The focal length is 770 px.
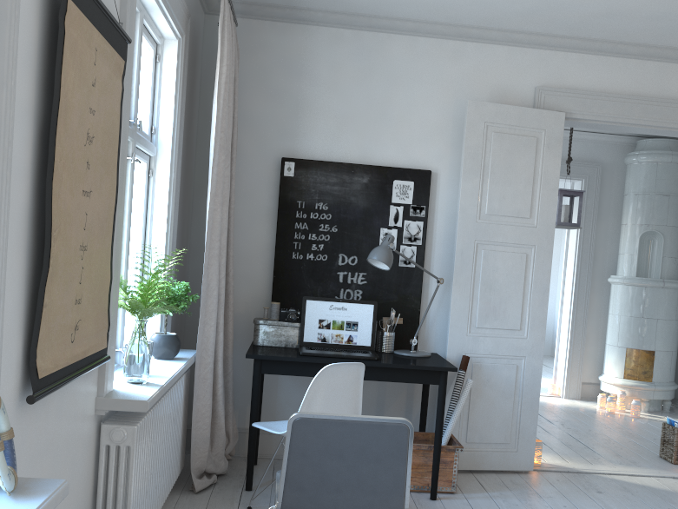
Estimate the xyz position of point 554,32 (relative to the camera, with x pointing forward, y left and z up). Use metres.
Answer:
(4.87, -1.35, 1.39)

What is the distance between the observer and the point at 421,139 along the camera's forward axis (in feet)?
16.3

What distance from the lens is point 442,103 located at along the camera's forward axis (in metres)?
4.97

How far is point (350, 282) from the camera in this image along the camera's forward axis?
192 inches

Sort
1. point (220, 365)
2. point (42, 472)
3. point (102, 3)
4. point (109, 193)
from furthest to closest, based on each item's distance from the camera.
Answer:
point (220, 365)
point (109, 193)
point (102, 3)
point (42, 472)

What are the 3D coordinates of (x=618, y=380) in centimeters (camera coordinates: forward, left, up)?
(763, -282, -127)

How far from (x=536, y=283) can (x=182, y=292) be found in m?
2.32

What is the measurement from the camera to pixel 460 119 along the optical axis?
4.97 m

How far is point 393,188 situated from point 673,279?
4.09 m

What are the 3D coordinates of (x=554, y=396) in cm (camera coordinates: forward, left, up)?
(810, -231, -152)

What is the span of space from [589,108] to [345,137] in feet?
5.19

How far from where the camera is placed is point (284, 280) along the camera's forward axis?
4.86 metres

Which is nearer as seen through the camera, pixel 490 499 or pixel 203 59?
pixel 490 499

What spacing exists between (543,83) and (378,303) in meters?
1.78

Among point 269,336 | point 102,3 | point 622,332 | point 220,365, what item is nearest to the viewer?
point 102,3

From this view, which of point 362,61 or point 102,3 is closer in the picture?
point 102,3

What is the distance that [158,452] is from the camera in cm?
331

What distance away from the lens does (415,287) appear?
4.90m

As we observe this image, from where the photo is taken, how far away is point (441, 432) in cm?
423

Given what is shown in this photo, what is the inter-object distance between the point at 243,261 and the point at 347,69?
1378mm

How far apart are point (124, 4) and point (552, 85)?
310cm

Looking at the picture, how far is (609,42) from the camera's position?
493 centimetres

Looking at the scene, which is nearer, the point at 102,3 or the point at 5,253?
the point at 5,253
